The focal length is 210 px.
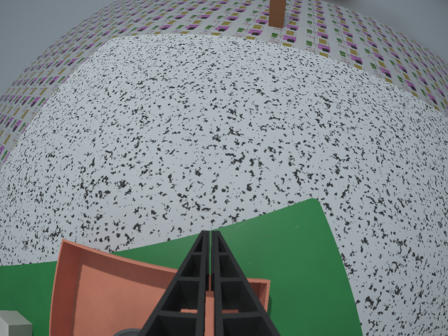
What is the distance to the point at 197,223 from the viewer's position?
19.1 centimetres

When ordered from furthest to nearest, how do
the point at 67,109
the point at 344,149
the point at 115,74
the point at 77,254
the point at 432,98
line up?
1. the point at 432,98
2. the point at 115,74
3. the point at 67,109
4. the point at 344,149
5. the point at 77,254

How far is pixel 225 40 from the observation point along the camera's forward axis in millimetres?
358

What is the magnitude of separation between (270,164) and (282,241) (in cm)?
8.3

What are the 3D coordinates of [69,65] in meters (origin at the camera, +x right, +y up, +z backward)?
(-1.878, 1.288, -1.806)

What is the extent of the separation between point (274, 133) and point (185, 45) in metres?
0.27

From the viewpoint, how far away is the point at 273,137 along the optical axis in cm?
23.6

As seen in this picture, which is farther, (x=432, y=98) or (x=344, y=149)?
(x=432, y=98)

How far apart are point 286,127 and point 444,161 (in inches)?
12.38

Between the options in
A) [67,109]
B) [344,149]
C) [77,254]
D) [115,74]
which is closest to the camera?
[77,254]

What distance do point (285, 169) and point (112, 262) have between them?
0.20 m

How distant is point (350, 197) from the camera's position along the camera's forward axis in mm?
195

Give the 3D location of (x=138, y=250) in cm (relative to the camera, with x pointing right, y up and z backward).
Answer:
(-8.3, -8.1, -17.7)

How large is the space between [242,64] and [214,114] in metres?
0.12

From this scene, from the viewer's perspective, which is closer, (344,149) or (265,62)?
(344,149)

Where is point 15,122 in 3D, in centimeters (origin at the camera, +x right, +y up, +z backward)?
(-234.3, 54.5, -141.9)

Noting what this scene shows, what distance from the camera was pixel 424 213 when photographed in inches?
6.92

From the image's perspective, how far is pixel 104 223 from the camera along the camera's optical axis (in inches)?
7.54

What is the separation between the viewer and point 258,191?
205 mm

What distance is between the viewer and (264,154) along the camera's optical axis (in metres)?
0.23

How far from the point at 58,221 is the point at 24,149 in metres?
0.21

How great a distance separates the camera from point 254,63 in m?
0.31

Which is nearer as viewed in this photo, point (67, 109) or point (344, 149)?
point (344, 149)
